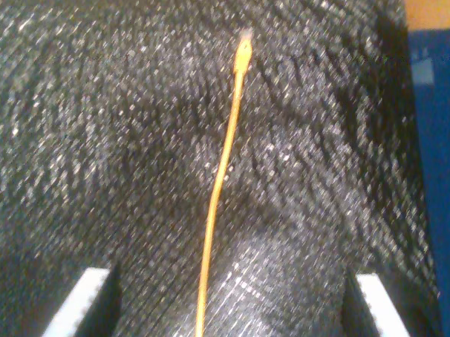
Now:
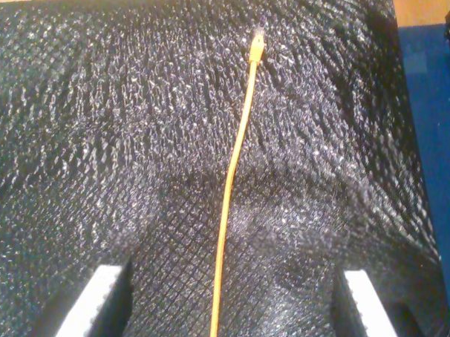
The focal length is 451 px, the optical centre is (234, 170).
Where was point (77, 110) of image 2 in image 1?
[44, 126]
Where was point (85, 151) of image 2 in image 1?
[55, 173]
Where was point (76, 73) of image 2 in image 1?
[42, 80]
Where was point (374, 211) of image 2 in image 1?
[374, 245]
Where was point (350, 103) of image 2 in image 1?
[354, 124]
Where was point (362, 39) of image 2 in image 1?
[371, 50]
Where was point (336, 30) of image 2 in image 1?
[343, 37]
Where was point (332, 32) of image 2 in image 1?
[338, 40]
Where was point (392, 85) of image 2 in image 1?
[399, 103]
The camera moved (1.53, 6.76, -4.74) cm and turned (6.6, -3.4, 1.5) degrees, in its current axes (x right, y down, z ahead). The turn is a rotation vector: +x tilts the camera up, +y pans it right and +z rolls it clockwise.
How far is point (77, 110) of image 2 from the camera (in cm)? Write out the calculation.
Same point in image 1: (44, 126)
Lens distortion: small
Without the rotation = (44, 126) rotated by (-6.6, 3.4, -1.5) degrees = (75, 183)
Shift in y = 183 - 110 = 73 px
Pixels from centre = 183 - 170 = 13 px
Depth = (focal length * move down - pixels from centre * move ahead) / shift = (451 * 6.76 - 13 * (-4.74)) / 73 = (3048.76 - (-61.62)) / 73 = 3110.38 / 73 = 42.6 cm
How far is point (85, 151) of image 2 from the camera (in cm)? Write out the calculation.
Same point in image 1: (55, 173)
Lens distortion: small
Without the rotation = (55, 173) rotated by (-6.6, 3.4, -1.5) degrees = (85, 229)
Shift in y = 229 - 151 = 78 px
Pixels from centre = 229 - 170 = 59 px
Depth = (focal length * move down - pixels from centre * move ahead) / shift = (451 * 6.76 - 59 * (-4.74)) / 78 = (3048.76 - (-279.66)) / 78 = 3328.42 / 78 = 42.7 cm
